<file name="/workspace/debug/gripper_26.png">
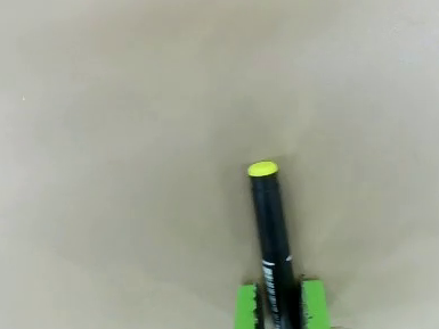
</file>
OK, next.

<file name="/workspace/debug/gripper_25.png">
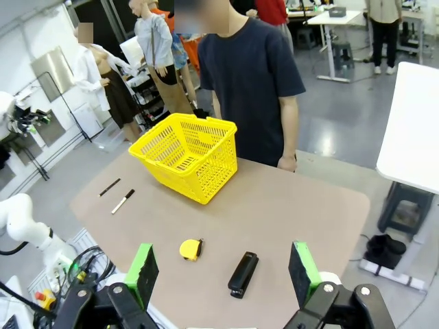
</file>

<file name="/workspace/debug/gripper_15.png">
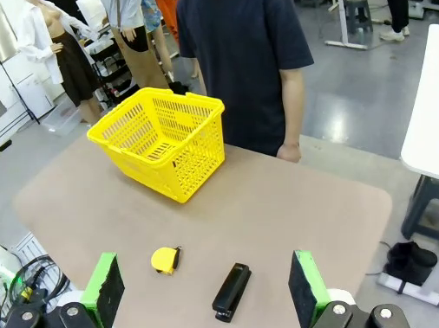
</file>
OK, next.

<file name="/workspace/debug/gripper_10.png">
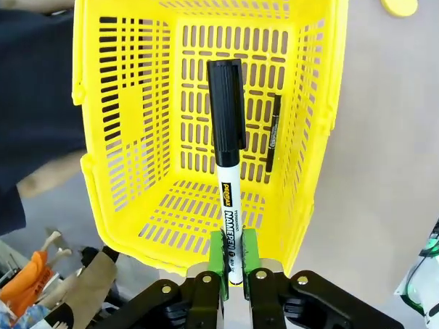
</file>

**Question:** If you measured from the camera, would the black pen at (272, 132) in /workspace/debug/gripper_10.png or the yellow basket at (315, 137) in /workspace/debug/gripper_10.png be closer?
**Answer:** the yellow basket

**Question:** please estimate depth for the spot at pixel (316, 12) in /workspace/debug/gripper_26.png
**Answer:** 12.2 centimetres

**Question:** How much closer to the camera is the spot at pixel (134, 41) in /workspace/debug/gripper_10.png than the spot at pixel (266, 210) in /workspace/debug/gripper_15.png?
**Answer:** 45.2 centimetres

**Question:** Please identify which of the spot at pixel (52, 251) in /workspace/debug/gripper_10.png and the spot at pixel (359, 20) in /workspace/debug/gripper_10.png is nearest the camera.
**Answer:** the spot at pixel (359, 20) in /workspace/debug/gripper_10.png

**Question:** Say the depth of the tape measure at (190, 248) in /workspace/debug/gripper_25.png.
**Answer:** 70.2 centimetres

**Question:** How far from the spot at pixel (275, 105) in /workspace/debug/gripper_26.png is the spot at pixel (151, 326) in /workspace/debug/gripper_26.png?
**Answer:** 11.0 centimetres

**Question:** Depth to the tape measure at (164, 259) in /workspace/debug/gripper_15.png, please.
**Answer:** 69.7 centimetres

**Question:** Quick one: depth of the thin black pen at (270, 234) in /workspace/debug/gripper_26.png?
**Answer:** 13.8 centimetres

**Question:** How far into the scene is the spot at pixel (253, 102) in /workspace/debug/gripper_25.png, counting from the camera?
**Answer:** 82.7 centimetres

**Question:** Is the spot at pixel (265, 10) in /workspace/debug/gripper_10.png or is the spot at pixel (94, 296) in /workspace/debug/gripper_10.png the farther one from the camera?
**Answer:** the spot at pixel (94, 296) in /workspace/debug/gripper_10.png

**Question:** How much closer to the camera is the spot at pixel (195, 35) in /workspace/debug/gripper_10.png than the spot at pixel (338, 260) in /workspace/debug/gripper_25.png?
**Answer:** 15.9 centimetres

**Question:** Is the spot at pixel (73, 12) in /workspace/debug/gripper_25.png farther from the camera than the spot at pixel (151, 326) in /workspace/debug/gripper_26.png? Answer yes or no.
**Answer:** yes

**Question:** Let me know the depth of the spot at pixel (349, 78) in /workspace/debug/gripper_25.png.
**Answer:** 276.7 centimetres

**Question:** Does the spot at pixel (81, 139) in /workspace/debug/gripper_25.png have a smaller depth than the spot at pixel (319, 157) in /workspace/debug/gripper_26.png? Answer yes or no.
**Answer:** no

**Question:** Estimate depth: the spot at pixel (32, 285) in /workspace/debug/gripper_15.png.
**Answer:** 95.8 centimetres

